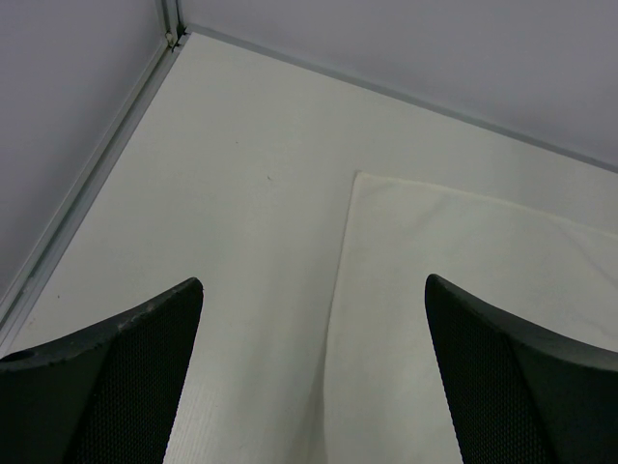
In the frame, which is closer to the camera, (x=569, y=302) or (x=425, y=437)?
(x=425, y=437)

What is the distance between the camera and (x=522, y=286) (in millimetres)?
533

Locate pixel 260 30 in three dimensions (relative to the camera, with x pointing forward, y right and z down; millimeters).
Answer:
(613, -88, -331)

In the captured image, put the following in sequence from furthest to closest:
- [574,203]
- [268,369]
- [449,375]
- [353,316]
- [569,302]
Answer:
[574,203]
[569,302]
[353,316]
[268,369]
[449,375]

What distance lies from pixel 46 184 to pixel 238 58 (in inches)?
13.40

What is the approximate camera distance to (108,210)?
467 millimetres

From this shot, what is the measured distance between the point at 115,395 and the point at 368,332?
405 millimetres

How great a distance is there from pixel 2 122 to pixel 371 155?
44.8 centimetres

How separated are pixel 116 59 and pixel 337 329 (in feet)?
1.561

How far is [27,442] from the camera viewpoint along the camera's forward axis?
2.47 inches

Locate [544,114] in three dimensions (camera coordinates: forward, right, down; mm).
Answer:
(629, 386, -200)

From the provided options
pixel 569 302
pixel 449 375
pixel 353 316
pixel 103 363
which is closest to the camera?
pixel 103 363

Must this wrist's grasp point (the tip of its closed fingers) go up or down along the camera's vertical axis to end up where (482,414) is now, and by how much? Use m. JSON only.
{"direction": "down", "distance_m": 0.028}

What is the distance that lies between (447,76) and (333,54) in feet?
0.621

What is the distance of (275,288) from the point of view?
46.6cm

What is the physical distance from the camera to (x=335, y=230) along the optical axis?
0.515m

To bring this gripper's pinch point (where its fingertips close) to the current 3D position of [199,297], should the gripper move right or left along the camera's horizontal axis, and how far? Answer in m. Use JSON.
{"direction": "left", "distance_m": 0.043}

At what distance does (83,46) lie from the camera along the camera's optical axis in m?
0.453

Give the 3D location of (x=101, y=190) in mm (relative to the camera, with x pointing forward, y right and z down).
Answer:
(476, -269, -54)

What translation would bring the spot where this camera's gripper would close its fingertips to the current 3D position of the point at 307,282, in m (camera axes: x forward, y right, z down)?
(0.327, -0.007, 0.043)

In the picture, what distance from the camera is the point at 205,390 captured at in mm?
406

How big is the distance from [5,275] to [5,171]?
121 mm

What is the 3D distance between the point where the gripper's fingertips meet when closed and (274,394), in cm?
31.4

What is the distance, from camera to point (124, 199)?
0.477 meters

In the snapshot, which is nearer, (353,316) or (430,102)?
(353,316)

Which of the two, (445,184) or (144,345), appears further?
(445,184)

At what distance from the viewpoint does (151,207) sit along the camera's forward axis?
18.87 inches
